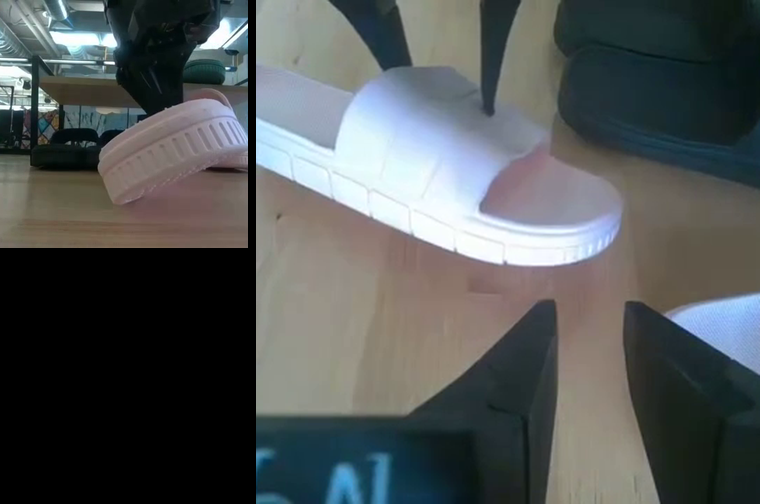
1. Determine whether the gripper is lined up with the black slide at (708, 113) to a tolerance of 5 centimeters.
No.
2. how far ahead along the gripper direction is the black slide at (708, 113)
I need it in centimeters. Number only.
22.9
